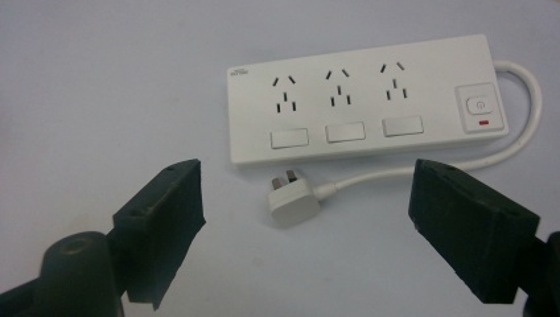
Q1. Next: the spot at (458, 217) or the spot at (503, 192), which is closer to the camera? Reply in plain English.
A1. Of the spot at (458, 217) and the spot at (503, 192), the camera is closer to the spot at (458, 217).

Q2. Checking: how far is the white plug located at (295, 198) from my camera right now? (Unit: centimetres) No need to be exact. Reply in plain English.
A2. The camera is separated from the white plug located at (295, 198) by 21 centimetres.

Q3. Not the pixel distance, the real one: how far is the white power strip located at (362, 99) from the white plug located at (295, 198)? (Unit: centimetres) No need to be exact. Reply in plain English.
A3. The distance of the white power strip located at (362, 99) from the white plug located at (295, 198) is about 9 centimetres.

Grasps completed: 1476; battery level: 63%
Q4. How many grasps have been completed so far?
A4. 1476 grasps

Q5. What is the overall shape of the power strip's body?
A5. It is a long rectangle.

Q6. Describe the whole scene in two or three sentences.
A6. A white power strip lies on a pale, plain surface, with its cord looping around so that the plug rests just below it. Two dark gripper fingers reach in from the lower left and lower right corners.

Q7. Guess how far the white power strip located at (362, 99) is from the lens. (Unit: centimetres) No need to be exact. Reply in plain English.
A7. The camera is separated from the white power strip located at (362, 99) by 23 centimetres.

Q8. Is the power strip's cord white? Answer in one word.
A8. Yes

